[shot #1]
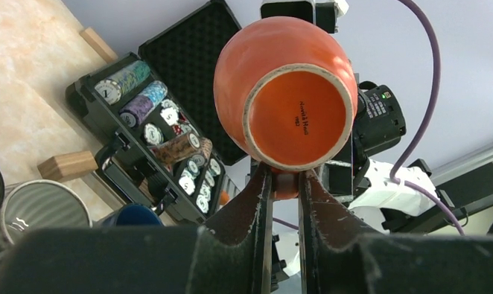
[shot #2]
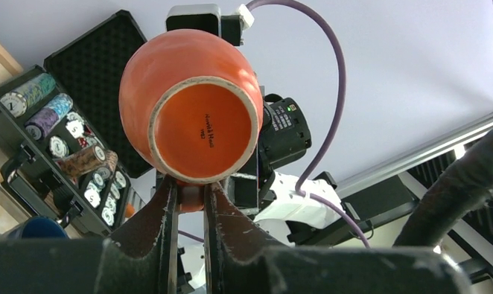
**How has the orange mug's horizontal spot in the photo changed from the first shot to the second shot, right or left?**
left

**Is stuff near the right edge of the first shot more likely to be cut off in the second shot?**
no

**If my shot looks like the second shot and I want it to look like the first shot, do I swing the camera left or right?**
left

